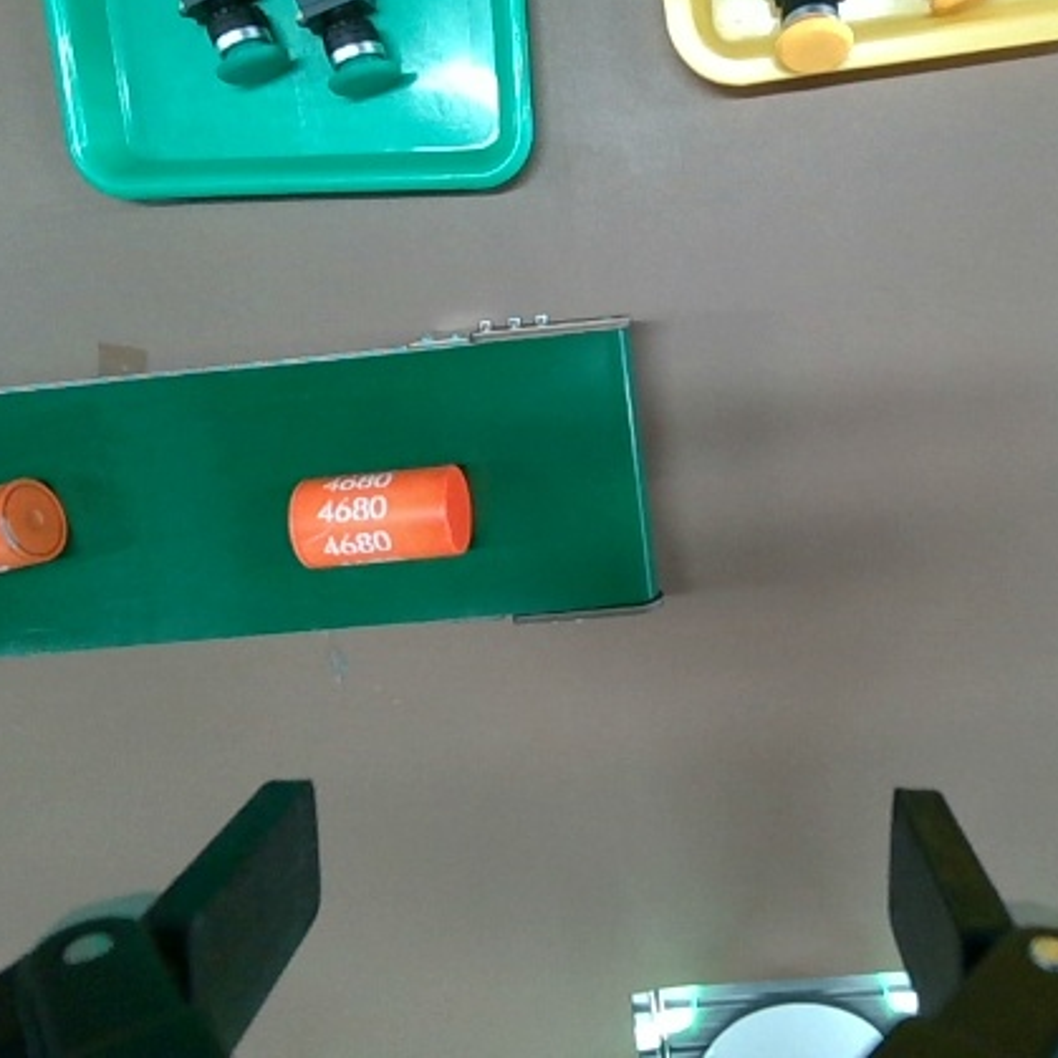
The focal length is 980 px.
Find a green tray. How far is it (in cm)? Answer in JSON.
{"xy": [157, 130], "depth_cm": 54.4}
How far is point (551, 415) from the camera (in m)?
0.512
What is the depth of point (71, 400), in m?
0.512
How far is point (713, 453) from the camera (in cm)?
58.3
